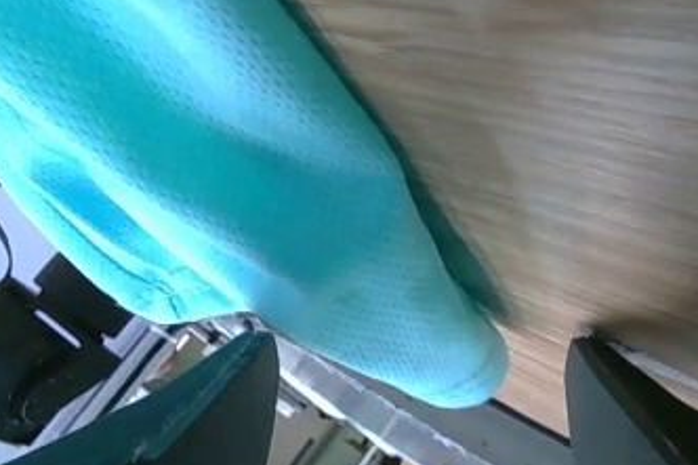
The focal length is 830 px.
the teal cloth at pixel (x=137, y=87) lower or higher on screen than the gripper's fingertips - higher
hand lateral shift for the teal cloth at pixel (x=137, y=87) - 3.8 cm to the left
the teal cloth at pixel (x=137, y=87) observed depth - 11.5 cm
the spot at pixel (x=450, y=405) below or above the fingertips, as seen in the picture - below
